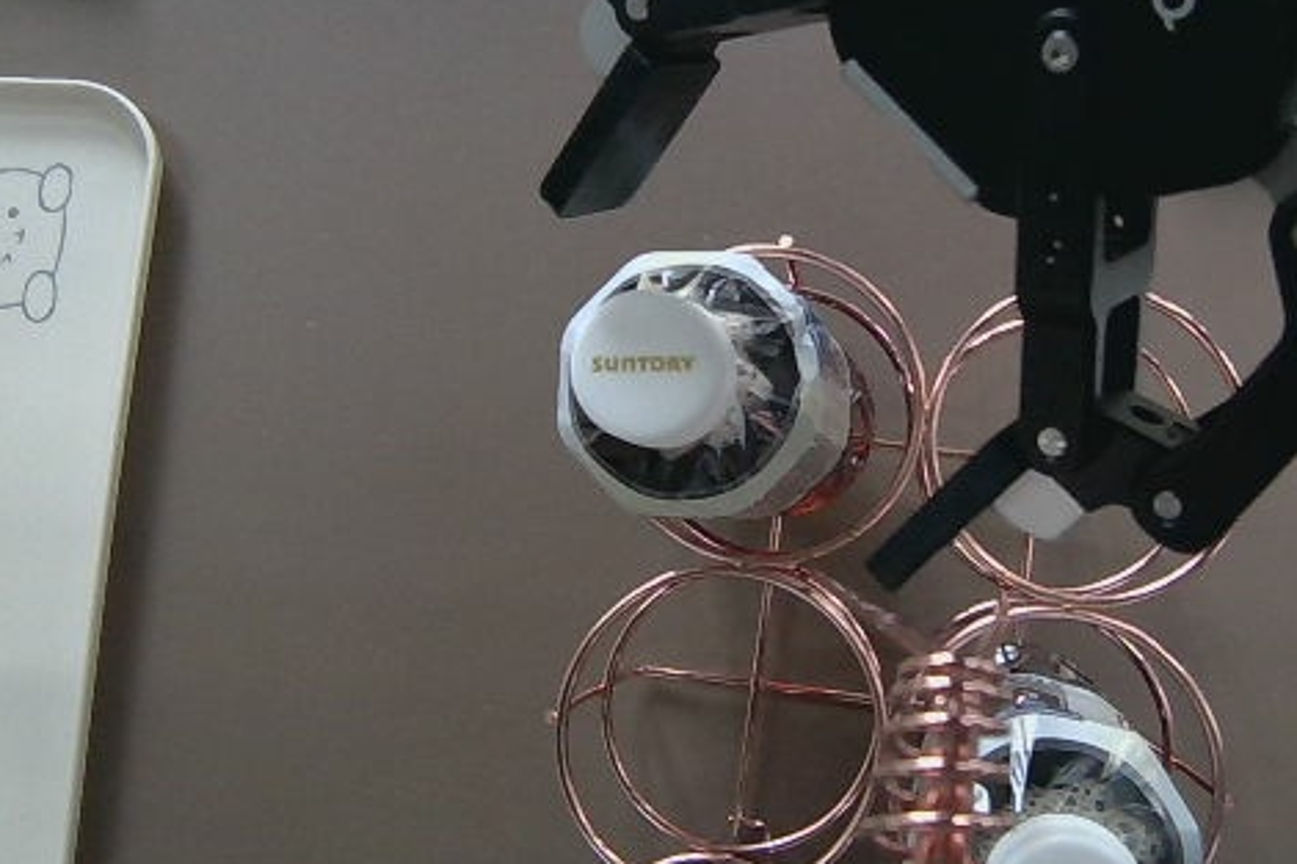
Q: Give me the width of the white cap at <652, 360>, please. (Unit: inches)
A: about 1.3 inches
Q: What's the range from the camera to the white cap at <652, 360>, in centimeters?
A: about 25.0 centimeters
